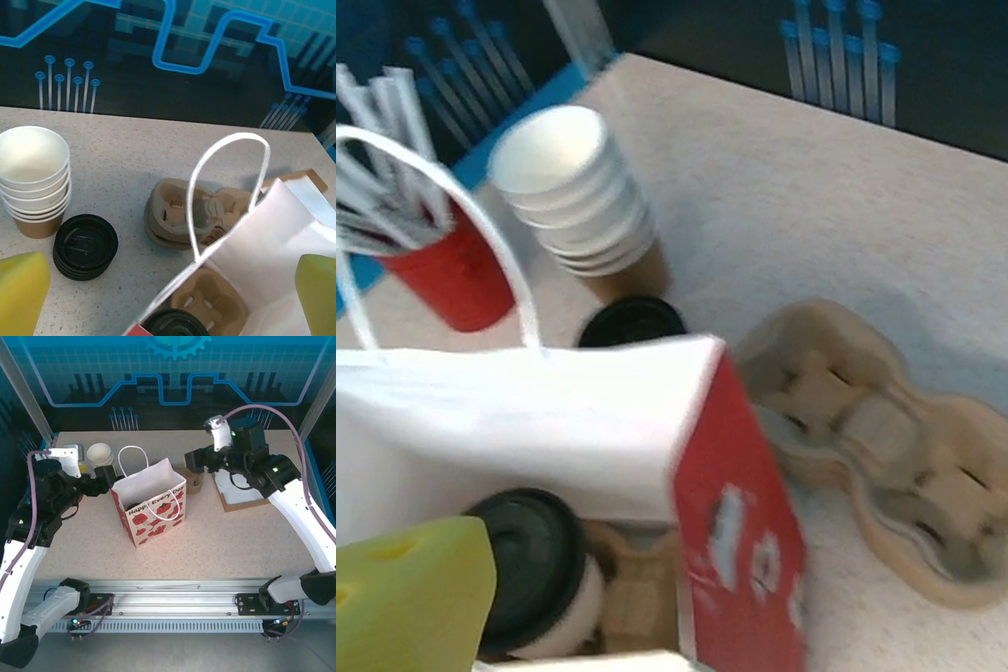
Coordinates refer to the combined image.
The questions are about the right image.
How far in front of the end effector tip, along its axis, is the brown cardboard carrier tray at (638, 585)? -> 219 mm
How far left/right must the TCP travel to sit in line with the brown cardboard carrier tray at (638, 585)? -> 71 mm to the left
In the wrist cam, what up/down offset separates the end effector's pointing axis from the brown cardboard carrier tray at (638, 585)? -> 265 mm down
